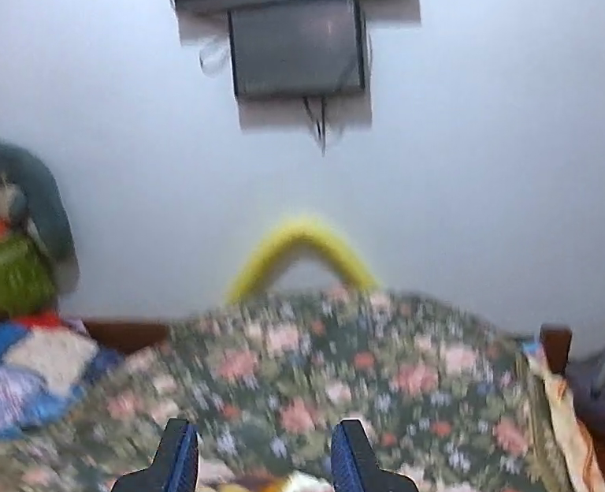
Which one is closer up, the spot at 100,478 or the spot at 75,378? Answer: the spot at 100,478
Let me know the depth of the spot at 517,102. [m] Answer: 1.37 m
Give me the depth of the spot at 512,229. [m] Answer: 1.48 m
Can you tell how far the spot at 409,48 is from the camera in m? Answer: 1.39 m
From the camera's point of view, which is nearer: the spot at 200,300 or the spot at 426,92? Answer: the spot at 426,92
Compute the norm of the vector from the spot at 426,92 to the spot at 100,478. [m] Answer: 1.35 m
